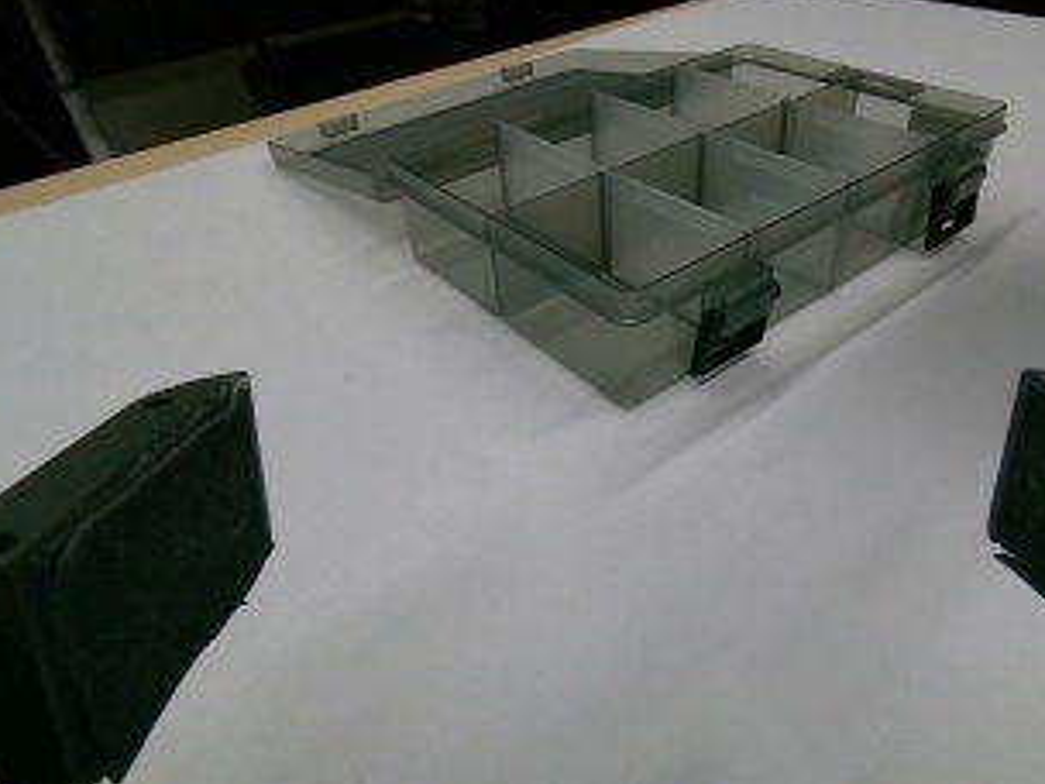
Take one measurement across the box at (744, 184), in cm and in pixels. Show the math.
True span ~ 21.6 cm
Endpoints: (443, 274), (1006, 107)
Span in the image = sqrt((1006 - 443)**2 + (274 - 107)**2) = 587 px
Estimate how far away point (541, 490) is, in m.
0.196
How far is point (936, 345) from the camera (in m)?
0.236
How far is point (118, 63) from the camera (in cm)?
140.0
